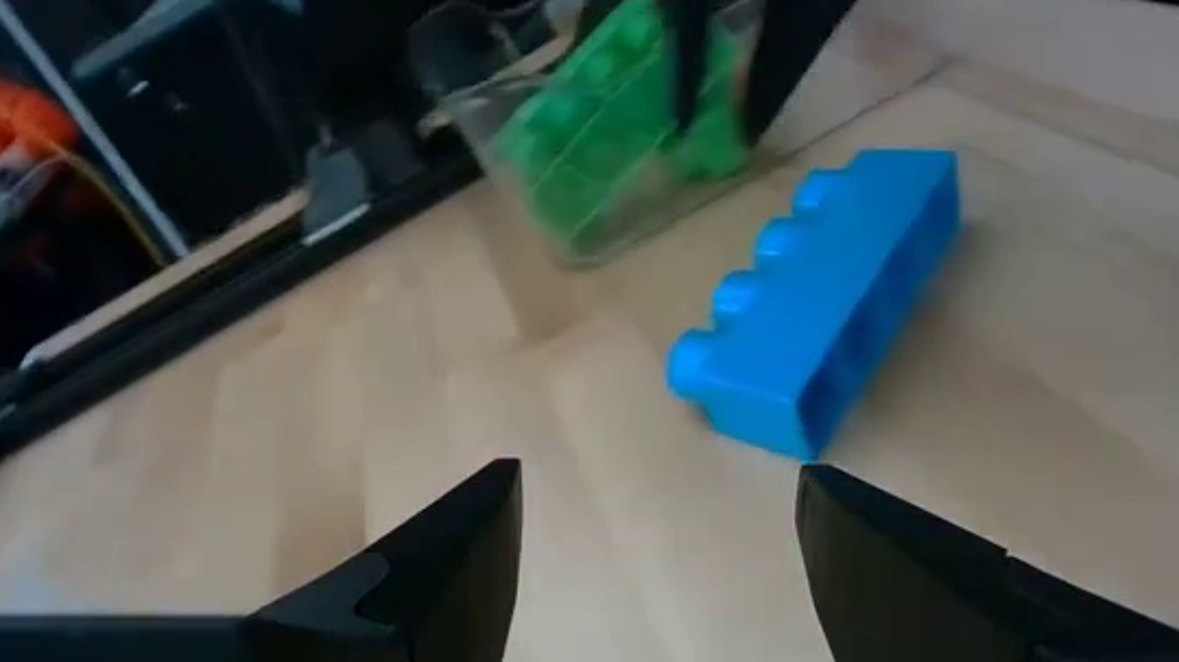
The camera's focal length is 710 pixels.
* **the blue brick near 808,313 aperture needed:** 2.4 inches
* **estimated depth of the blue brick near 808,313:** 9.1 inches
